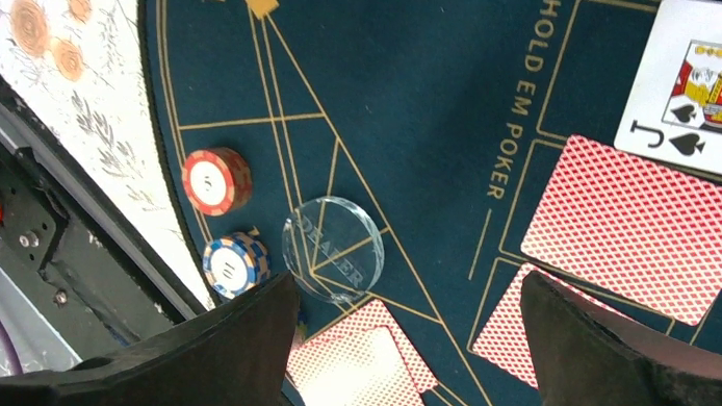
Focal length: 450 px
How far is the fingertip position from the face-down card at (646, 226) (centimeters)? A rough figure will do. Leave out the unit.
12

